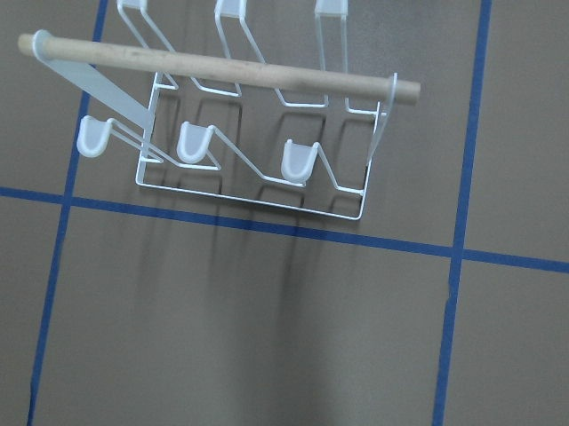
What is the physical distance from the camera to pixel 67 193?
0.435 metres

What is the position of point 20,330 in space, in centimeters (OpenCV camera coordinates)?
(-27.8, 12.5, 42.9)

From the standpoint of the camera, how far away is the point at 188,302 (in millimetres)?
412

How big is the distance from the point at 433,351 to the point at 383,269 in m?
0.088

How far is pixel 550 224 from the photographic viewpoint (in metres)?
0.378

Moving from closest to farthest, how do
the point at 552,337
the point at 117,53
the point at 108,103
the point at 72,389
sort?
the point at 117,53
the point at 108,103
the point at 552,337
the point at 72,389

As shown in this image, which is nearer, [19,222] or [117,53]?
[117,53]

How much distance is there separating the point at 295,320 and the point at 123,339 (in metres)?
0.177

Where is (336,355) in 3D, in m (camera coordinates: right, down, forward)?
(0.048, 0.137, 0.391)

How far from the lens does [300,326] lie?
397mm

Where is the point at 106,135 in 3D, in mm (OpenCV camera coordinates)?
(-117, -50, 268)

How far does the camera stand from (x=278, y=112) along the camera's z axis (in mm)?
415

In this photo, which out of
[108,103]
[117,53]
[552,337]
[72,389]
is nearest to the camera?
[117,53]

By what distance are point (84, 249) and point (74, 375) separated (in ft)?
0.423

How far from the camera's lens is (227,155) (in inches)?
16.41

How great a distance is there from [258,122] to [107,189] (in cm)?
17.4

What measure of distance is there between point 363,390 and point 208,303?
16.9 centimetres

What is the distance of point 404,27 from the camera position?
16.04 inches

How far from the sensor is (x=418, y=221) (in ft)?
1.285

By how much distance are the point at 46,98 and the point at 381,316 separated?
1.379ft

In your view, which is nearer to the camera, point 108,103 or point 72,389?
point 108,103

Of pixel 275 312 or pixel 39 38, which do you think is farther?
pixel 275 312

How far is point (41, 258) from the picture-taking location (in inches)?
17.04
